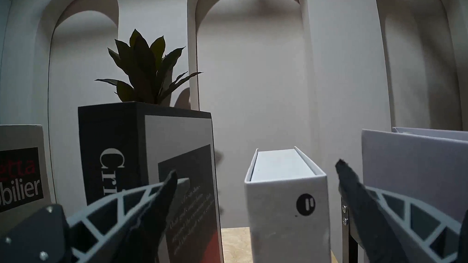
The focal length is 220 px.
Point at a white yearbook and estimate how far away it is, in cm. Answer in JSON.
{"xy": [287, 226], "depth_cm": 12.1}
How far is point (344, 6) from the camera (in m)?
1.437
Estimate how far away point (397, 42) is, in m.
1.641
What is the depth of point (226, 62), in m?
1.610
